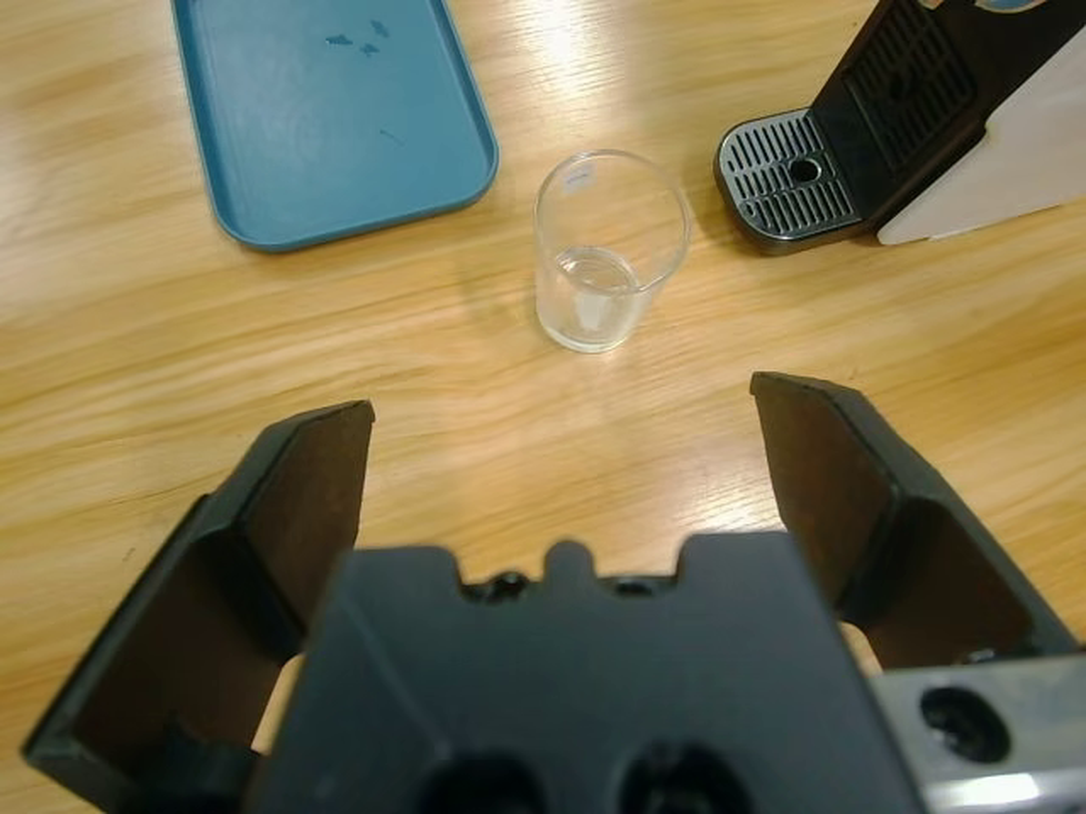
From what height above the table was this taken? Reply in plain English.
The camera is 0.284 meters above the table.
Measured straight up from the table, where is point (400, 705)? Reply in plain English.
Point (400, 705) is 0.235 meters above the table.
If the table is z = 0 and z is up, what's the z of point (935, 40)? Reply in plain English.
Relative to the table, the height of point (935, 40) is 0.111 meters.
